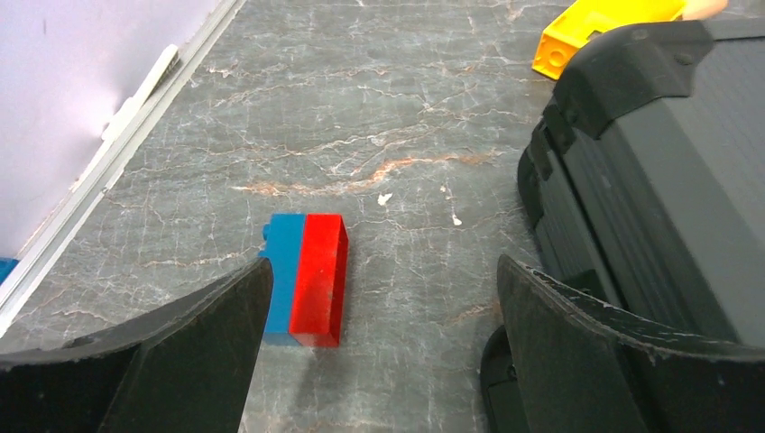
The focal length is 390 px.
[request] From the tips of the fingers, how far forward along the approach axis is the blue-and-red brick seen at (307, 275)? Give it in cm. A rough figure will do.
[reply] 2 centimeters
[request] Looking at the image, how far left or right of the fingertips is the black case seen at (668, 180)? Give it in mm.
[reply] right: 91 millimeters
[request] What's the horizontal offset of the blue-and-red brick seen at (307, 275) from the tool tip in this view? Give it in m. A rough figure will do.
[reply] left: 0.04 meters
